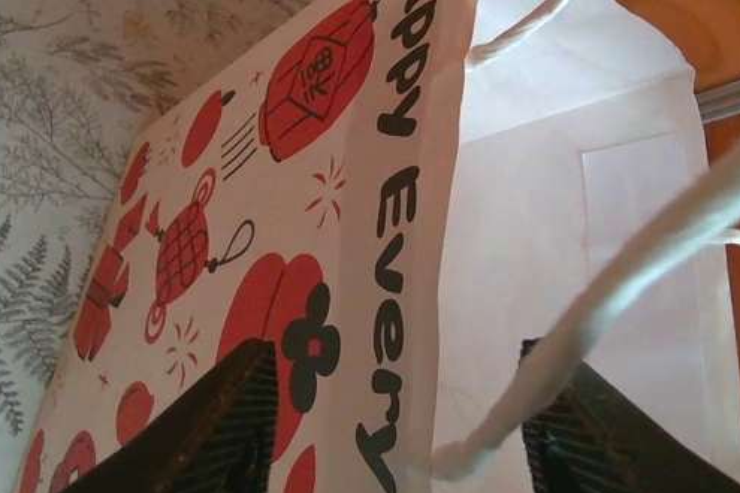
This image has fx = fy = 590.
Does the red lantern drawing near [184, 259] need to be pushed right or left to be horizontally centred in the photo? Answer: Right.
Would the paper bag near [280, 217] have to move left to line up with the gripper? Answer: No.
